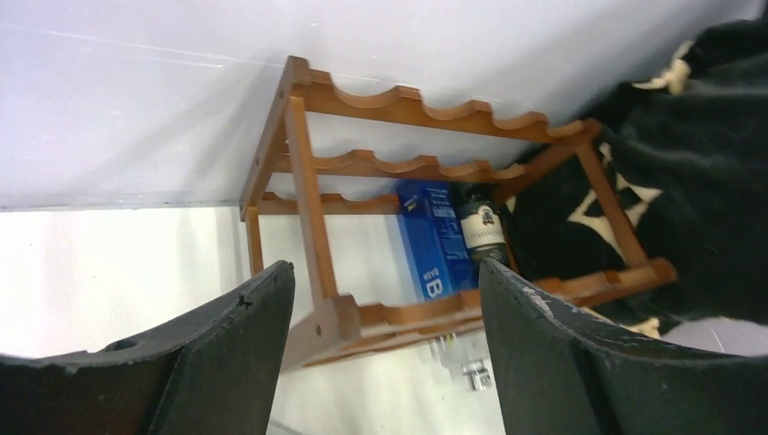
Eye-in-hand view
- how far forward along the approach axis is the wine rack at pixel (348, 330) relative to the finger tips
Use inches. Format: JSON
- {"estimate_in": 0.8}
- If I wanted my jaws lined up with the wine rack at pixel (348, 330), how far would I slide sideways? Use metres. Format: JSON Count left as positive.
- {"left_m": 0.024}
